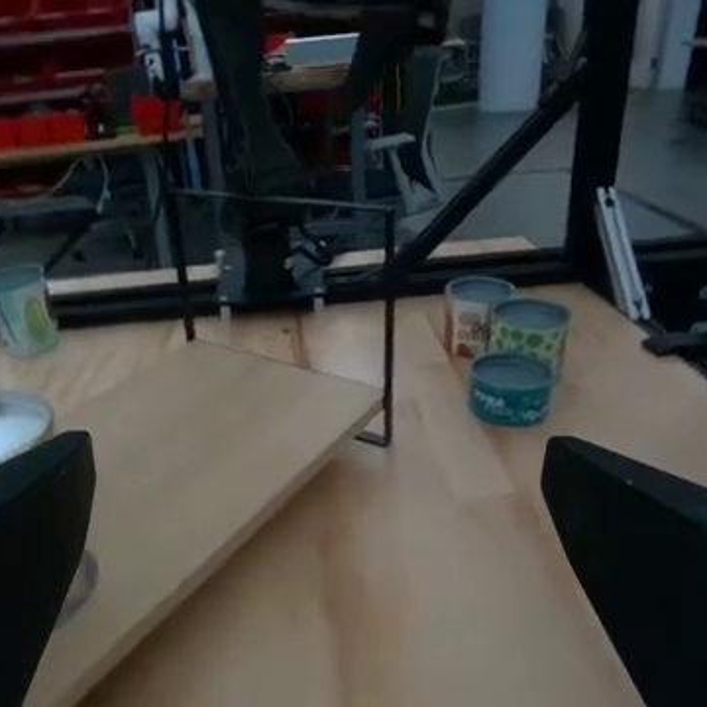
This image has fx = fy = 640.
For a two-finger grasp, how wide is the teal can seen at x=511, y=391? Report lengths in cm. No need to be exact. 6 cm.
